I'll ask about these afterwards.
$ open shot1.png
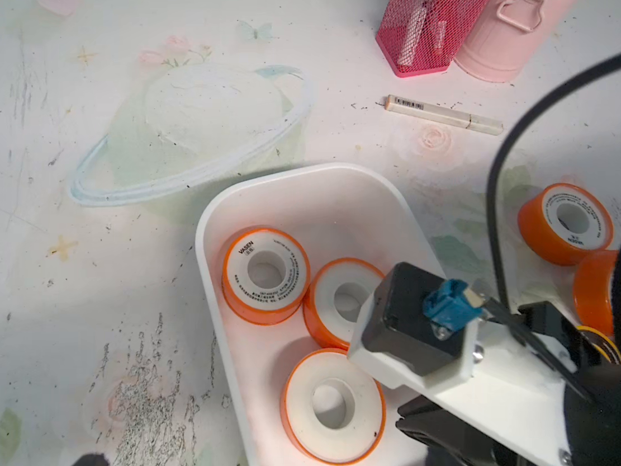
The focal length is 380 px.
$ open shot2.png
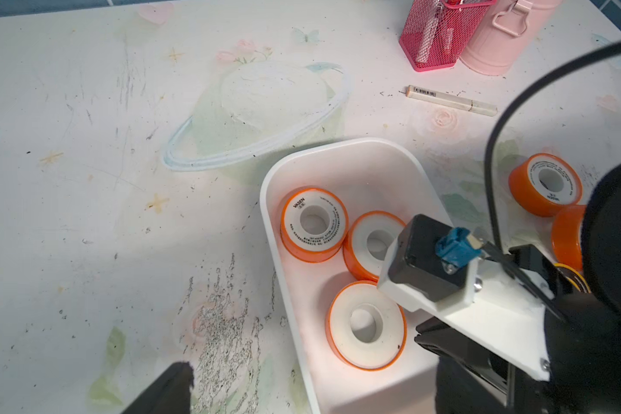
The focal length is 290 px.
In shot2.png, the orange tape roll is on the right.
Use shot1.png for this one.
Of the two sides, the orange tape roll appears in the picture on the right.
